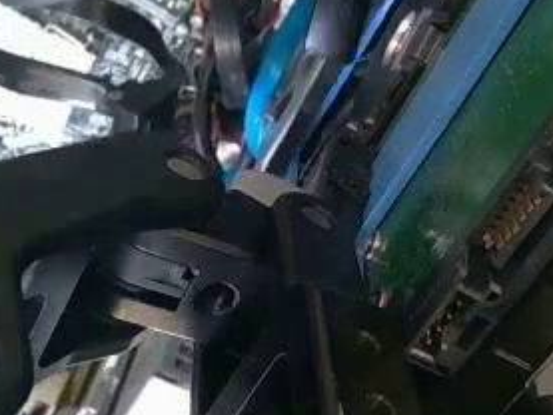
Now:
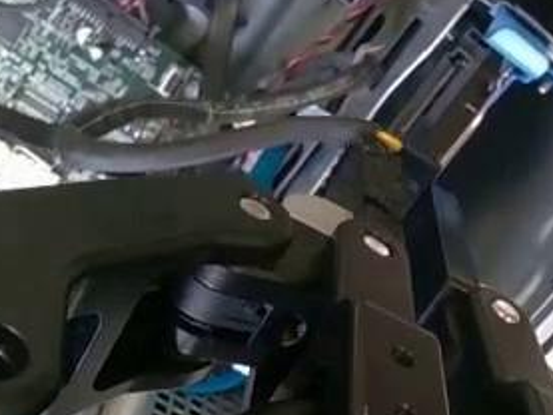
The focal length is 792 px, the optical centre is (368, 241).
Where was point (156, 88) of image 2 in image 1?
out of view
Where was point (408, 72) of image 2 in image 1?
out of view
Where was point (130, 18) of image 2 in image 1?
out of view
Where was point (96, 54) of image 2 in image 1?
out of view
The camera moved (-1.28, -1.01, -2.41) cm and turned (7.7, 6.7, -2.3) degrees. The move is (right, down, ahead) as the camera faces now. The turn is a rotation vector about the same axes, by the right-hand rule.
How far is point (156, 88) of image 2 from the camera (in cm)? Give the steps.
In image 1: out of view, so can't triangulate
Depth by eye ≈ 32.2 cm
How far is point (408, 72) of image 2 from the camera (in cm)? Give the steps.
In image 1: out of view, so can't triangulate
Depth by eye ≈ 19.9 cm
